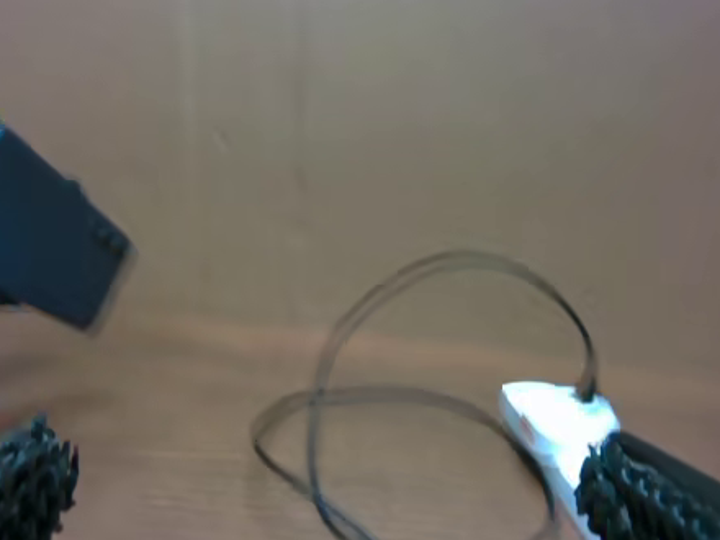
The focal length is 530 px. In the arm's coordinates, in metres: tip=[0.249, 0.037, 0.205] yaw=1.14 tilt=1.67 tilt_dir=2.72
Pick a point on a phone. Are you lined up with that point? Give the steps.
Phone: at (18, 225)
Going straight down, the gripper lands: below the picture
Gap right in the picture ≈ -0.191 m
Gap up in the picture ≈ 0.222 m
Picture right, in the arm's axes = (cos(yaw), sin(yaw)) = (cos(1.14), sin(1.14)) = (0.418, 0.909)
Picture up, in the arm's axes = (-sin(yaw), cos(yaw)) = (-0.909, 0.418)
Move = gap right × picture right + gap up × picture up = -0.191 × (0.418, 0.909) + 0.222 × (-0.909, 0.418) = (-0.282, -0.081) m
Target = tip + move = (0.249, 0.037) + (-0.282, -0.081) = (-0.033, -0.044) m
Length of the move = √((-0.282)² + (-0.081)²) = 0.293 m
Lined up (within 0.02 m)? 0.293 ≥ 0.02, so no
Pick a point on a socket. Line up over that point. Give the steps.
Socket: at (553, 423)
Going straight down, the gripper lands: below the picture
Gap right in the picture ≈ 0.167 m
Gap up in the picture ≈ 0.263 m
Picture right, in the arm's axes = (cos(yaw), sin(yaw)) = (cos(1.14), sin(1.14)) = (0.418, 0.909)
Picture up, in the arm's axes = (-sin(yaw), cos(yaw)) = (-0.909, 0.418)
Move = gap right × picture right + gap up × picture up = 0.167 × (0.418, 0.909) + 0.263 × (-0.909, 0.418) = (-0.169, 0.262) m
Target = tip + move = (0.249, 0.037) + (-0.169, 0.262) = (0.080, 0.299) m
Length of the move = √((-0.169)² + 0.262²) = 0.312 m
Already lined up (within 0.02 m)? 0.312 ≥ 0.02, so no
